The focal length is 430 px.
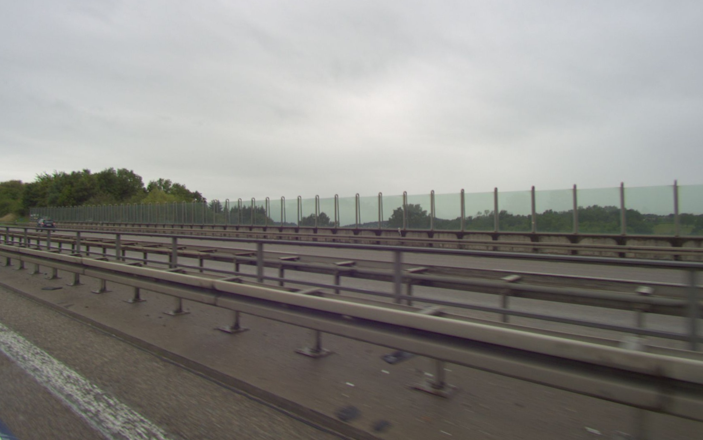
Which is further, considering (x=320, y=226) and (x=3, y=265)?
(x=320, y=226)

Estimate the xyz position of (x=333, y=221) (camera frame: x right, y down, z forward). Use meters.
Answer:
(-1.44, 0.09, 32.41)

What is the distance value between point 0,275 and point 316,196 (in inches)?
970

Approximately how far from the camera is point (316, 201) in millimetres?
33497

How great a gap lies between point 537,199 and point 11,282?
22871 mm

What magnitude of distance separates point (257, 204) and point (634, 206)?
2788 cm

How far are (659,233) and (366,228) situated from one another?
53.7 ft

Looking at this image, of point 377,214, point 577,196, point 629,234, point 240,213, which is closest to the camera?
point 629,234

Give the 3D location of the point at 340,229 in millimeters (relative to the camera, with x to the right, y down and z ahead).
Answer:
(-869, 647, 31838)

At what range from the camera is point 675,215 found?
1988 centimetres

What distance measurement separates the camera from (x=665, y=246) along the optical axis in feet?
64.0

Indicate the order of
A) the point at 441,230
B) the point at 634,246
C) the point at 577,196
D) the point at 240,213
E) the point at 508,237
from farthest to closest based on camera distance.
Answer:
the point at 240,213 → the point at 441,230 → the point at 508,237 → the point at 577,196 → the point at 634,246

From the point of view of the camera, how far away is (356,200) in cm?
3107

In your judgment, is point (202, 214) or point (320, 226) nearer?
point (320, 226)

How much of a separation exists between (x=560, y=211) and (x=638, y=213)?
3281 millimetres

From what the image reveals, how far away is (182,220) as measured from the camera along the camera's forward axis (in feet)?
150

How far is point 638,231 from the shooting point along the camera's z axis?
20.8 metres

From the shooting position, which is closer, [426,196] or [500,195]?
[500,195]

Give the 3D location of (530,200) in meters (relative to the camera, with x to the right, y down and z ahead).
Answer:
(9.60, -1.07, 23.57)

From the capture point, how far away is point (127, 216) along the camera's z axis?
2145 inches

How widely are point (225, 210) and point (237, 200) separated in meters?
2.14

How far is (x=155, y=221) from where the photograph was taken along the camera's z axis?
49371 millimetres

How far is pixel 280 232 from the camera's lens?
35680mm
